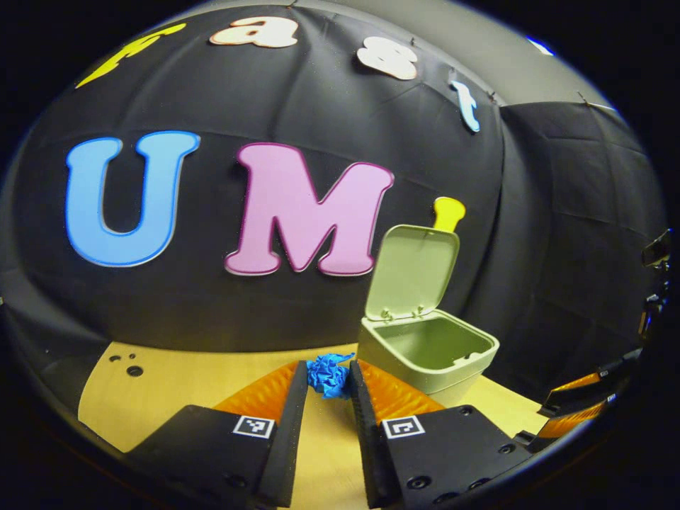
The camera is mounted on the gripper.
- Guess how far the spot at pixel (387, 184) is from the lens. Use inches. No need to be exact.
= 20
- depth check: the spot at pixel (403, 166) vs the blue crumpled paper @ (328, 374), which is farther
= spot at pixel (403, 166)
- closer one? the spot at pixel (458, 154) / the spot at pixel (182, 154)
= spot at pixel (182, 154)
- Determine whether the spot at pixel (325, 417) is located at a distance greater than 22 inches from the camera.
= No
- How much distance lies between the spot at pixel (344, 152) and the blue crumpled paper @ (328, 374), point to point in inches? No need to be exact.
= 18
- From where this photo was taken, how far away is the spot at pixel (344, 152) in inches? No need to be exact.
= 17
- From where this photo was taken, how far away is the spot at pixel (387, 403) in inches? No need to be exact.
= 3
